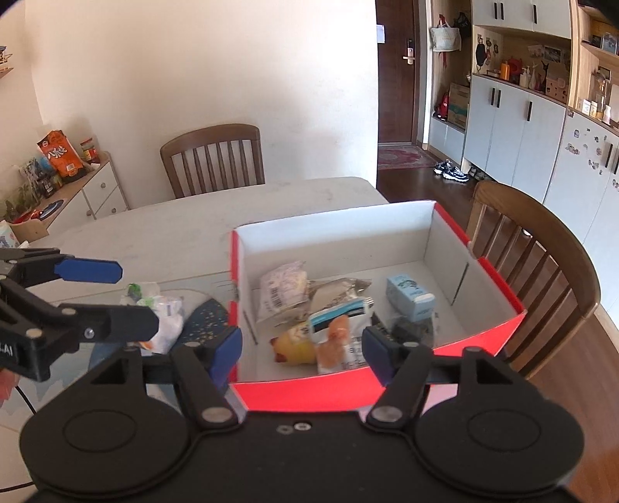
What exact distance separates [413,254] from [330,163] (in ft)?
3.389

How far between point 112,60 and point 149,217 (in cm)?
90.9

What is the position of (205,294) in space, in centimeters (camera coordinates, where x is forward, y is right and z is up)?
(42.3, -15.1, -4.6)

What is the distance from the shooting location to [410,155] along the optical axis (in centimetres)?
270.0

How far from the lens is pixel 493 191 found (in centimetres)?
60.3

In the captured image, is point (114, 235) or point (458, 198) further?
point (458, 198)

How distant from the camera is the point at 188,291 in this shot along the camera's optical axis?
432 millimetres

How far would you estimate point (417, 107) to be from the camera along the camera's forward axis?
2.635 meters

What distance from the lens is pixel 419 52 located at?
2.196 meters

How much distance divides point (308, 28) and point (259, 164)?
658mm

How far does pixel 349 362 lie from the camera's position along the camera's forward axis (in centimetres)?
28.2

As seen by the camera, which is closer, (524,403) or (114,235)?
(524,403)

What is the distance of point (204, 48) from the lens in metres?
0.887

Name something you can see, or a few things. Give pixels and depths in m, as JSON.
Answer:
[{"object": "table", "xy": [154, 243], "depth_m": 0.537}, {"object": "orange-and-white pouch", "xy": [338, 340], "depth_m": 0.288}, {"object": "small blue carton", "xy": [408, 296], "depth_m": 0.324}, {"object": "silver foil packet", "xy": [336, 288], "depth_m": 0.349}, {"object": "dark packet", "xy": [410, 332], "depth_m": 0.303}, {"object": "red box", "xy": [309, 390], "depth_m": 0.219}]

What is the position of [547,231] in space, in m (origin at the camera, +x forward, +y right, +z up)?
(0.471, 0.547, 0.075)

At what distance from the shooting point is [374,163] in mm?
1368

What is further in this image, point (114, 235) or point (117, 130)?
point (117, 130)

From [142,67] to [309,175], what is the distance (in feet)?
3.155
